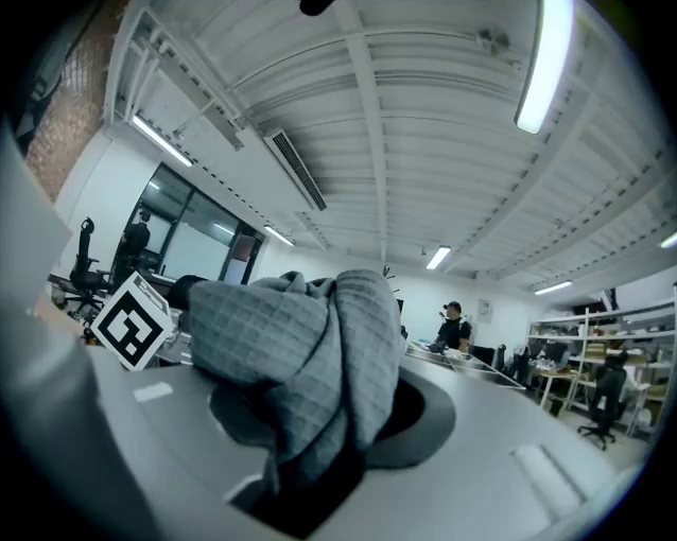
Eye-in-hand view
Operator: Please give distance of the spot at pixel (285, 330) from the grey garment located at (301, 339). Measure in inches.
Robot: about 0.3 in
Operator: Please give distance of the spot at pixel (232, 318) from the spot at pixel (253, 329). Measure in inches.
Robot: about 0.4 in
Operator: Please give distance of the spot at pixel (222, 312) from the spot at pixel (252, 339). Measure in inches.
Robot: about 0.7 in
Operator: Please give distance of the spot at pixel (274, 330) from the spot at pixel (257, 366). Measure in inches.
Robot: about 0.7 in
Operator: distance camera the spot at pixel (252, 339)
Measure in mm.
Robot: about 62 mm
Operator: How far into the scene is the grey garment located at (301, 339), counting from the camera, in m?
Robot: about 0.068 m
